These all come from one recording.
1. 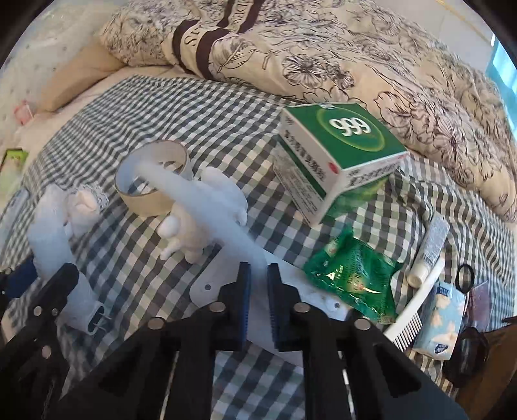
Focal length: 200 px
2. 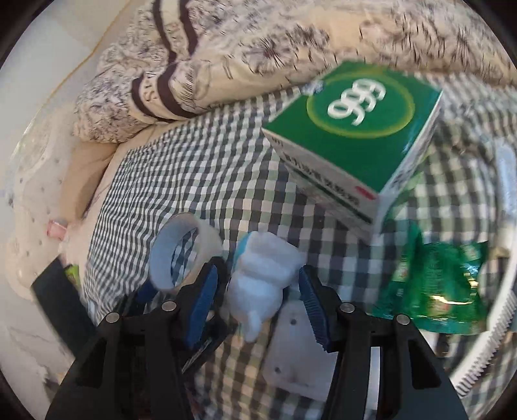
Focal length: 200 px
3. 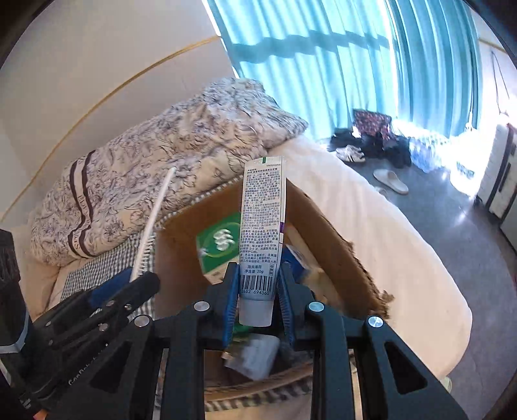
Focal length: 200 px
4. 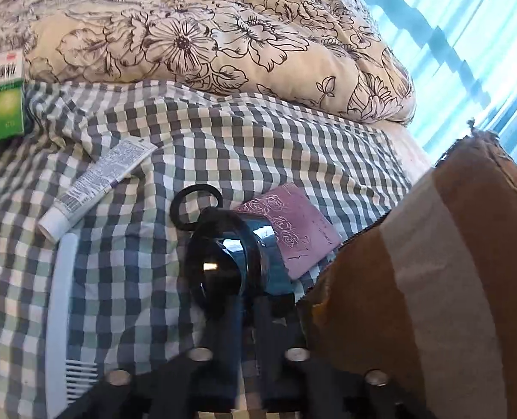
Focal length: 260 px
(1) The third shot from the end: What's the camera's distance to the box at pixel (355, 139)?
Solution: The box at pixel (355, 139) sits about 7.4 cm away.
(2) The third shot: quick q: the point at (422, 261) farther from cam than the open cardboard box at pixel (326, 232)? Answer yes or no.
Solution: Yes
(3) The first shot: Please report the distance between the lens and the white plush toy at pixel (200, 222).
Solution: 12.4 cm from the camera.
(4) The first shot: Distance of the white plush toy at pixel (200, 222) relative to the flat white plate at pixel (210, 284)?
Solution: roughly 4.3 cm
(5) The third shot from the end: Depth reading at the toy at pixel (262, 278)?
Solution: Around 11.6 cm.
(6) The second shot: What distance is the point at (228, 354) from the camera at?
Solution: Maybe 13.6 cm.
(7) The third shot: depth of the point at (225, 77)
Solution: Approximately 102.6 cm.
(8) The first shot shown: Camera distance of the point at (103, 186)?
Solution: 18.4 cm, roughly.
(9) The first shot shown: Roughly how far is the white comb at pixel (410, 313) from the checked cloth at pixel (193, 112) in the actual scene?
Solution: About 35.7 cm.
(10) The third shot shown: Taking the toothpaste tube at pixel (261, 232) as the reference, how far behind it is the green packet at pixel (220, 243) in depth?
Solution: I'd say 13.0 cm.
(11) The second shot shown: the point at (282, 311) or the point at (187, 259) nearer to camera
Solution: The point at (282, 311), it seems.
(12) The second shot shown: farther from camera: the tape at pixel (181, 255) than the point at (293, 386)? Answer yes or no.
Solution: Yes
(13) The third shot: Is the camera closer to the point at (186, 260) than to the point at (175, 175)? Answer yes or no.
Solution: Yes
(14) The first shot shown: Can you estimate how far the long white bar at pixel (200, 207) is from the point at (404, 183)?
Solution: Straight line: 20.6 cm.
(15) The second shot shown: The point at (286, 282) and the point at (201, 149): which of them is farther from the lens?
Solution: It would be the point at (201, 149).
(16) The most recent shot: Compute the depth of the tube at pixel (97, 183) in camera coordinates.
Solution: Depth: 16.2 cm.
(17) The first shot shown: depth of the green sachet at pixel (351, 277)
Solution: Depth: 12.9 cm.
